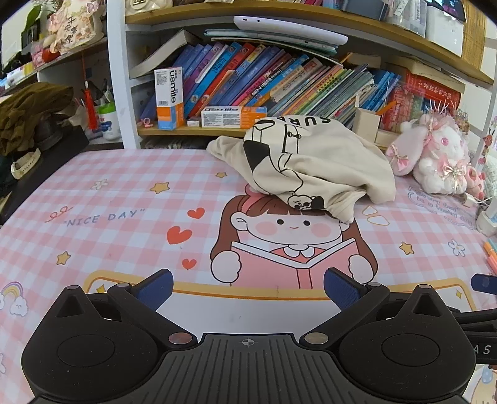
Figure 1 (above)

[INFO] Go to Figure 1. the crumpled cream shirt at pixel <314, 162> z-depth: 0.29 m
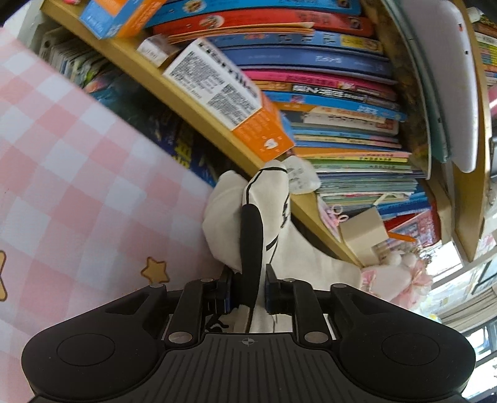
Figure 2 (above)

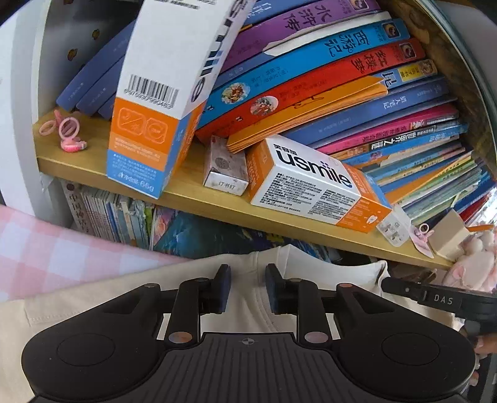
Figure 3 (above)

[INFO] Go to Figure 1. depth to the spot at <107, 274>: 0.23 m
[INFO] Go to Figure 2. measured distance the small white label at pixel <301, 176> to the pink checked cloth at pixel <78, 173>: 0.22 m
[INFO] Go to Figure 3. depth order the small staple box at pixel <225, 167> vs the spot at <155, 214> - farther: the spot at <155, 214>
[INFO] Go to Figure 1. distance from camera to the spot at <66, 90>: 0.44 m
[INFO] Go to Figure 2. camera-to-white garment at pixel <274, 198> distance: 0.15 m
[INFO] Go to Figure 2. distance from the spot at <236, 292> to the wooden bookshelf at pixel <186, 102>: 0.16 m
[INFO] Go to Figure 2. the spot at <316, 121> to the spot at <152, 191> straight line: 0.21 m
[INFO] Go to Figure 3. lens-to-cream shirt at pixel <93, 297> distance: 0.11 m
